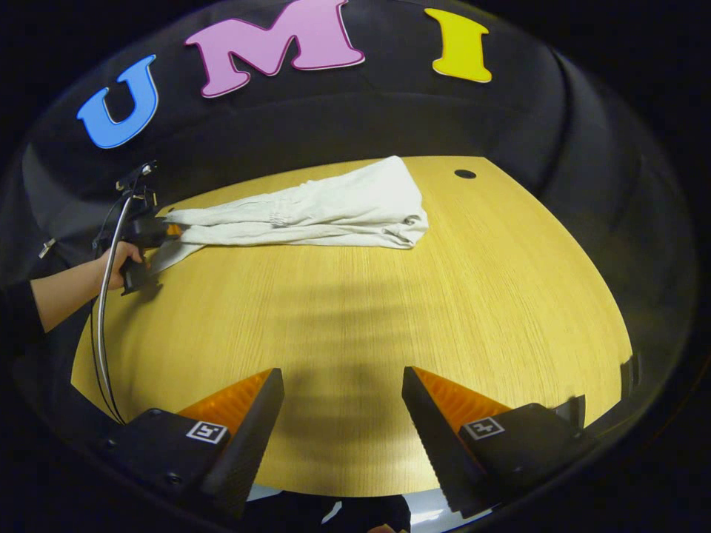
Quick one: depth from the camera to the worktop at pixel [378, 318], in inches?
11.2 inches.

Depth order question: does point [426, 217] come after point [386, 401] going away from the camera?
Yes.

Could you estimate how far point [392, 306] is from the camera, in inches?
11.6 inches.

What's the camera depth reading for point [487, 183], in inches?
19.2 inches.

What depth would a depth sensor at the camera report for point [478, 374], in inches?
8.4 inches.

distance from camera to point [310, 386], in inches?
9.0 inches.

